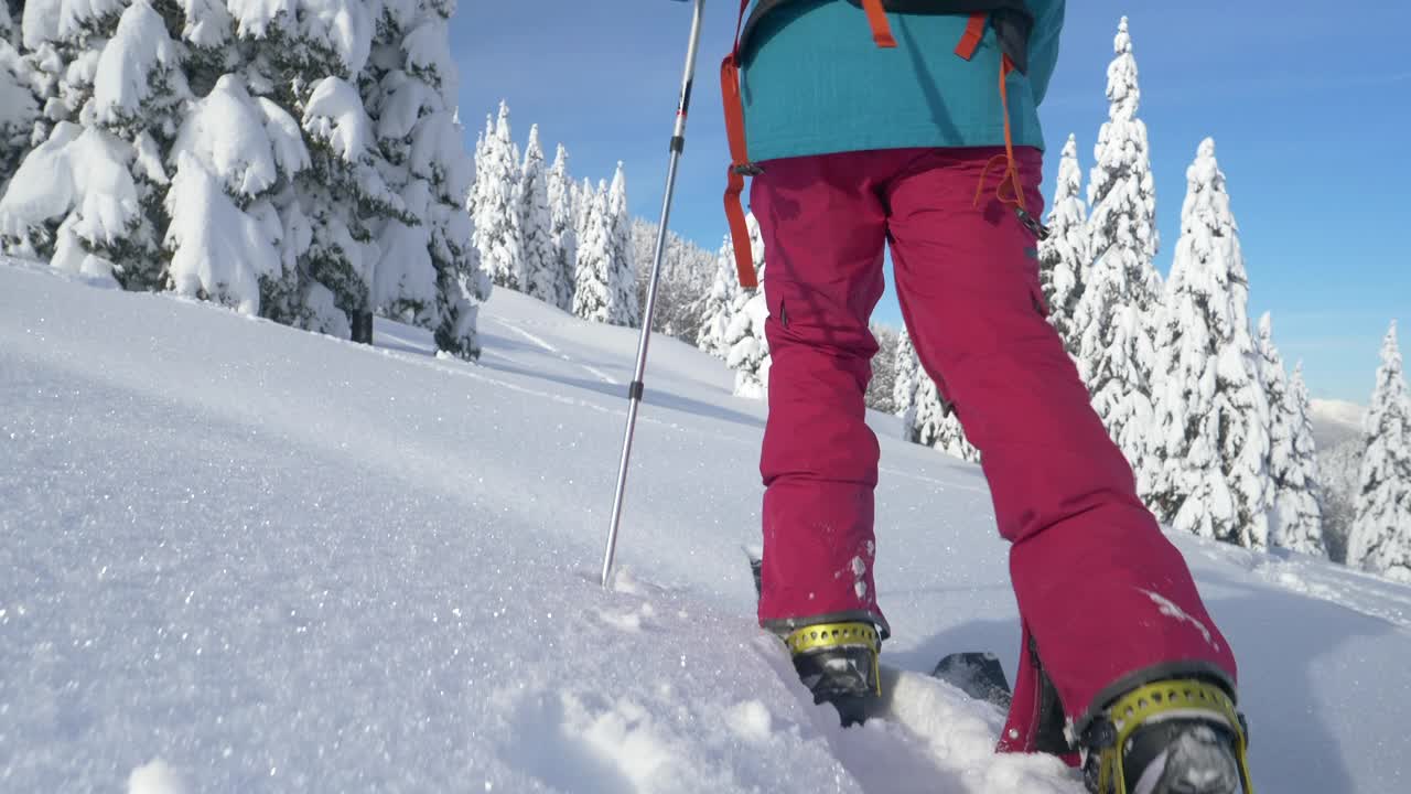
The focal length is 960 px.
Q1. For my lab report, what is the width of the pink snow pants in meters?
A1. 0.46 meters

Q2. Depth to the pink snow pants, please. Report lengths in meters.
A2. 1.16 meters

